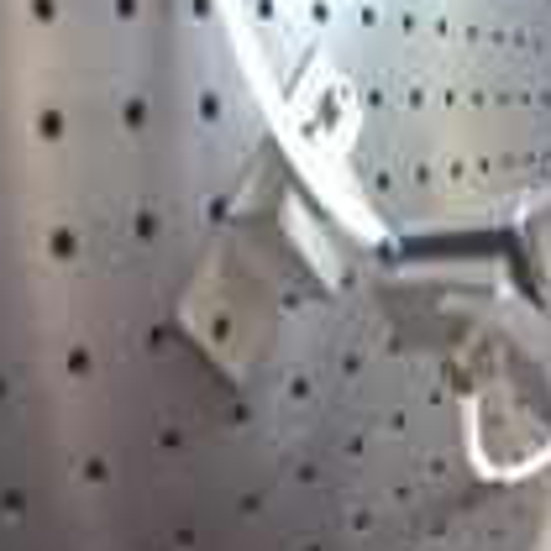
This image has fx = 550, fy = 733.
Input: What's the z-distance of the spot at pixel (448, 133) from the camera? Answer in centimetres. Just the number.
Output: 24.7
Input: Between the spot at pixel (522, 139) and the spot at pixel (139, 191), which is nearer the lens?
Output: spot at pixel (139, 191)
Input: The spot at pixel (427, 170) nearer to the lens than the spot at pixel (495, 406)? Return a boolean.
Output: True
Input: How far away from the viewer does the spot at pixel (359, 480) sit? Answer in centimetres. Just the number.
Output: 21.7
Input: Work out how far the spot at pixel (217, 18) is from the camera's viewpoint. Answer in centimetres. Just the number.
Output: 17.3
